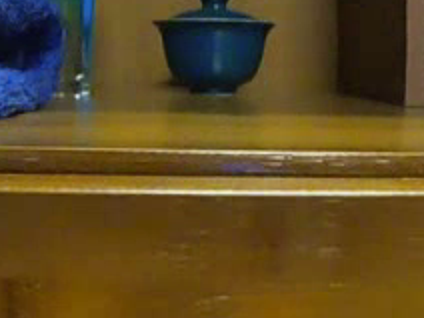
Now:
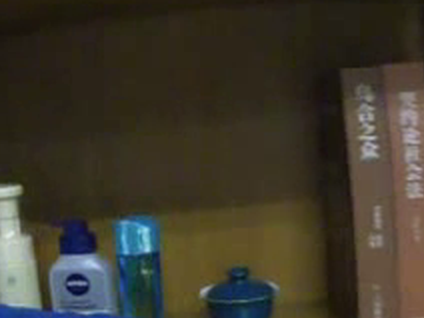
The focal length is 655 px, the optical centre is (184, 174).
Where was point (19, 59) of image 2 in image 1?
out of view
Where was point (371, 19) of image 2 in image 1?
out of view
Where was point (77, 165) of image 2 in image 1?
out of view
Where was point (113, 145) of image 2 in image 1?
out of view
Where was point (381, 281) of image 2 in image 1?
out of view
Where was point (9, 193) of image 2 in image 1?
out of view
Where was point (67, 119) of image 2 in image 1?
out of view
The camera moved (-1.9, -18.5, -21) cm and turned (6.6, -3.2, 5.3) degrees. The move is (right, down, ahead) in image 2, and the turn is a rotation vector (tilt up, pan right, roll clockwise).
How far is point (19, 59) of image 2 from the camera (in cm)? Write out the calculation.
In image 1: out of view, so can't triangulate
Estimated depth ≈ 69.8 cm
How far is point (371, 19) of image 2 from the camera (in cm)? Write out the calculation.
In image 1: out of view, so can't triangulate
Estimated depth ≈ 68.9 cm
